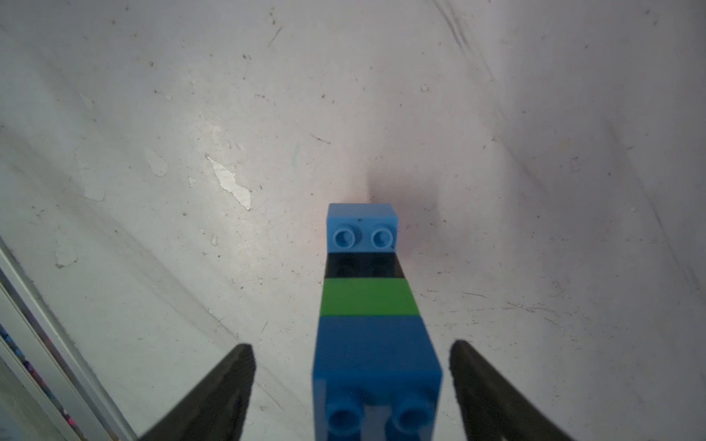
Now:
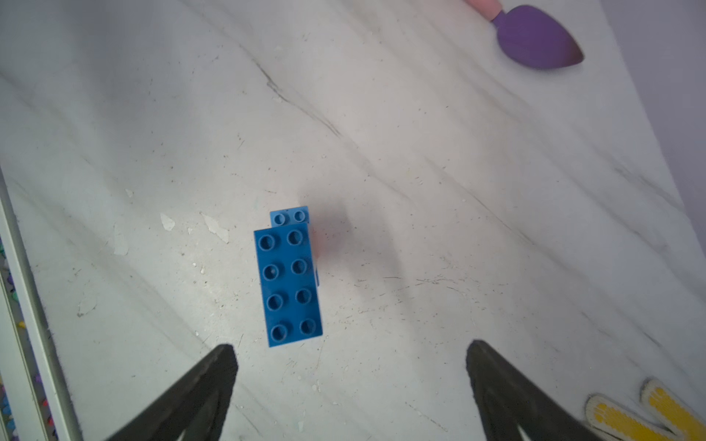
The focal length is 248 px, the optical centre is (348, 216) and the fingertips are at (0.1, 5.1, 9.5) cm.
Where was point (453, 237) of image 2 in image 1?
[586, 259]
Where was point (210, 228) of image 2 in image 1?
[223, 184]
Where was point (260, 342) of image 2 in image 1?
[289, 333]
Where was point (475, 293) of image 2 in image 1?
[577, 330]
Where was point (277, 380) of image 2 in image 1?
[304, 370]
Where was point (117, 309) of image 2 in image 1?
[106, 267]
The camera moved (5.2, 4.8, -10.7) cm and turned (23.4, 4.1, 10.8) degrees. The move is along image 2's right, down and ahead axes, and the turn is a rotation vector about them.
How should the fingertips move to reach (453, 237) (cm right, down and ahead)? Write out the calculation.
Match in image 1: (586, 259)
Lens distortion: small
With the camera's turn undone = (586, 259) rotated by (-23.4, -4.1, -10.8) degrees = (594, 319)
Disparity in x = 594 − 453 = 141 px
Pixels from centre = 594 − 348 = 246 px
Depth = (focal length × move right − pixels from centre × move ahead) / disparity = (248 × 5.2 − 246 × (-10.7)) / 141 = (1289.6 − (-2632.2)) / 141 = 3921.8 / 141 = 27.8 cm
Right of the camera ≈ 11.8 cm
Down from the camera ≈ 2.2 cm
From the fingertips = (right, down, depth) − fingertips = (11.8, 2.2, 27.8) − (0.1, 5.1, 9.5) = (11.7, -2.9, 18.3) cm
Between the fingers? no
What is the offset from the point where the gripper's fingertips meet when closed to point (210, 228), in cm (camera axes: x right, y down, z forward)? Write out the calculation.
Match in image 1: (223, 184)
Lens distortion: small
With the camera's turn undone = (223, 184) rotated by (-23.4, -4.1, -10.8) degrees = (198, 316)
Disparity in y = 316 − 228 = 88 px
Pixels from centre = 316 − 216 = 100 px
Depth = (focal length × move down − pixels from centre × move ahead) / disparity = (248 × 4.8 − 100 × (-10.7)) / 88 = (1190.4 − (-1070)) / 88 = 2260.4 / 88 = 25.7 cm
Right of the camera = (x − centre x) × depth / focal length = (210 − 348) × 25.7 / 248 = -14.3 cm
Down from the camera = (y − centre y) × depth / focal length = (228 − 216) × 25.7 / 248 = 1.2 cm
From the fingertips = (right, down, depth) − fingertips = (-14.3, 1.2, 25.7) − (0.1, 5.1, 9.5) = (-14.4, -3.9, 16.2) cm
Between the fingers? no
